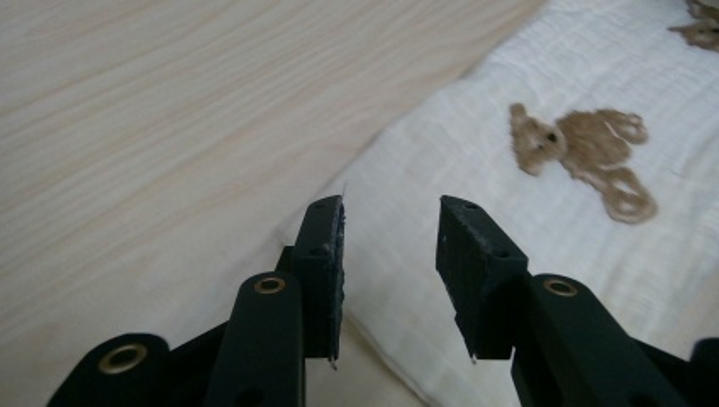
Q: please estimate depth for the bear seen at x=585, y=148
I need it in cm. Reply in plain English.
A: The camera is separated from the bear seen at x=585, y=148 by 18.9 centimeters.
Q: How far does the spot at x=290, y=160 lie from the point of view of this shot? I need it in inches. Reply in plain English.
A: Seen from the camera, the spot at x=290, y=160 lies at a depth of 6.9 inches.
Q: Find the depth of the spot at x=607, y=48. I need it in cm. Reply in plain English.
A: Looking through the camera, the spot at x=607, y=48 is about 22.5 centimeters away.
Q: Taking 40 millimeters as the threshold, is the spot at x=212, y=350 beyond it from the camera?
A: yes
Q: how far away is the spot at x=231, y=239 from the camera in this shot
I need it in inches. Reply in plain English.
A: In camera coordinates, the spot at x=231, y=239 has a depth of 6.2 inches.
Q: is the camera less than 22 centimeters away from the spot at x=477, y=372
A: yes
